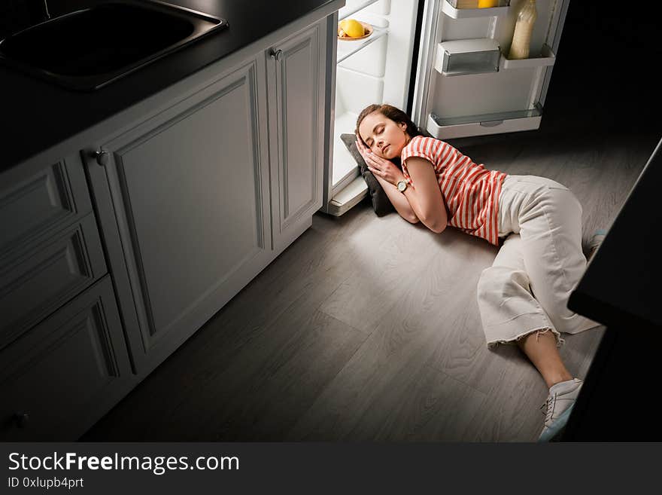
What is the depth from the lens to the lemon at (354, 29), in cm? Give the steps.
Edges: (339, 29), (365, 29)
True size across the view ≈ 9.9 cm
Size in the image = 365 - 339 = 26 px
Focal length ≈ 650 px
Depth = focal length × true size / size in the image = 650 × 9.9 / 26 = 247.5 cm
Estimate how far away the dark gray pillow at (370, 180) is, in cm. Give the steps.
Edges: (343, 133), (386, 215)
True size across the view ≈ 36.1 cm
Size in the image = √((386 - 343)² + (215 - 133)²) = 93 px
Depth = focal length × true size / size in the image = 650 × 36.1 / 93 = 252.3 cm
